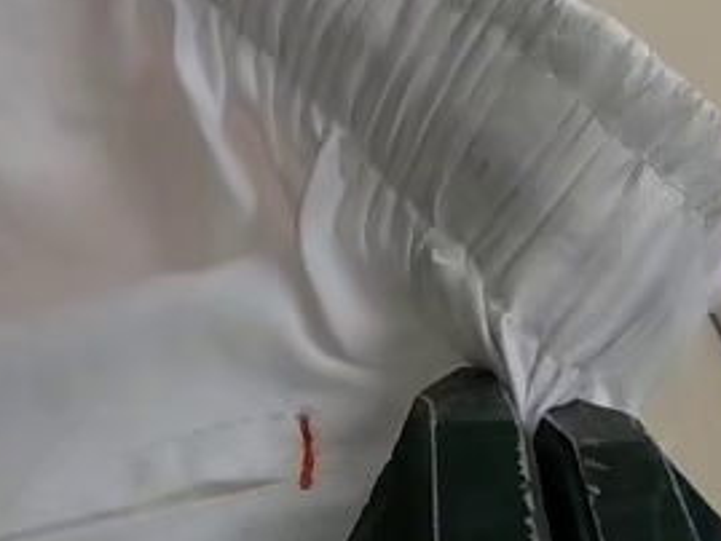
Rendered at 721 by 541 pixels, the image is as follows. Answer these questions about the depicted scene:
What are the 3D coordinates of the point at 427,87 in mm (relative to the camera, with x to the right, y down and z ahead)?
(6, -16, 97)

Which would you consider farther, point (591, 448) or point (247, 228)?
point (247, 228)

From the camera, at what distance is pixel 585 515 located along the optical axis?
0.221 ft

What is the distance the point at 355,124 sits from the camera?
10.2cm

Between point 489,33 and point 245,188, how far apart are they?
33mm

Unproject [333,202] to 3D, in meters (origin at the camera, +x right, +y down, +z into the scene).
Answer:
(-0.002, -0.006, 0.103)

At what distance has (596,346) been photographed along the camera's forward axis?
3.51 inches

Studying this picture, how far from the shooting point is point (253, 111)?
0.112 metres

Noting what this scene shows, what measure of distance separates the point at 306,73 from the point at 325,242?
0.056 ft

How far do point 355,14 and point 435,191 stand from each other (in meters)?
0.019

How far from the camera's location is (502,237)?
92mm

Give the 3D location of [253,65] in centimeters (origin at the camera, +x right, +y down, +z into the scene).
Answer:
(-1.1, -2.1, 11.2)

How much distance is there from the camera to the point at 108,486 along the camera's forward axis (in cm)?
10.5

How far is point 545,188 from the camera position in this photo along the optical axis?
0.297 ft

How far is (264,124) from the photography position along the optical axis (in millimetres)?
111

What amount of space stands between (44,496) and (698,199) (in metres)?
0.069

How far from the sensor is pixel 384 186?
100 millimetres

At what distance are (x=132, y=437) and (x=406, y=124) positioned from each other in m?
0.041

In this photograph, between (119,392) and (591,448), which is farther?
(119,392)

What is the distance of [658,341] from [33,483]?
0.209 ft

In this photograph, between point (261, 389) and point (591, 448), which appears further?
point (261, 389)
